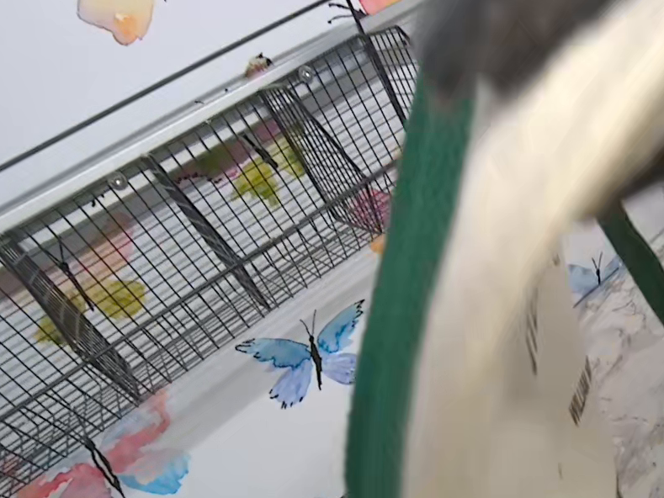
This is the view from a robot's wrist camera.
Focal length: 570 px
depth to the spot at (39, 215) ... 55.8 cm
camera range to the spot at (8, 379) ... 58.0 cm
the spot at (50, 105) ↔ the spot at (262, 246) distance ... 18.3 cm
